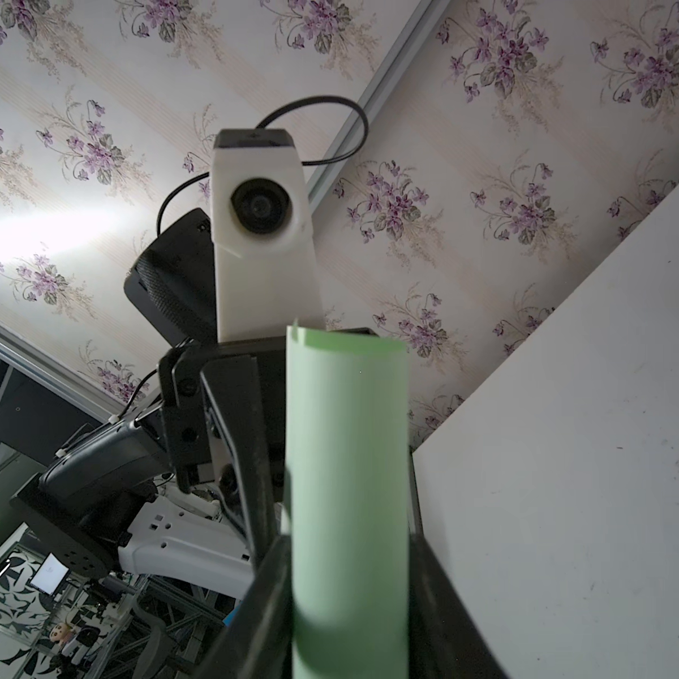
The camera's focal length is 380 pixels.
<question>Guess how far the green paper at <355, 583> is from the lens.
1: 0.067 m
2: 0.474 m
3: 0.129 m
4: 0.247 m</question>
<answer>1</answer>
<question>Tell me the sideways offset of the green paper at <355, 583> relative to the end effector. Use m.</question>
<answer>right 0.002 m</answer>
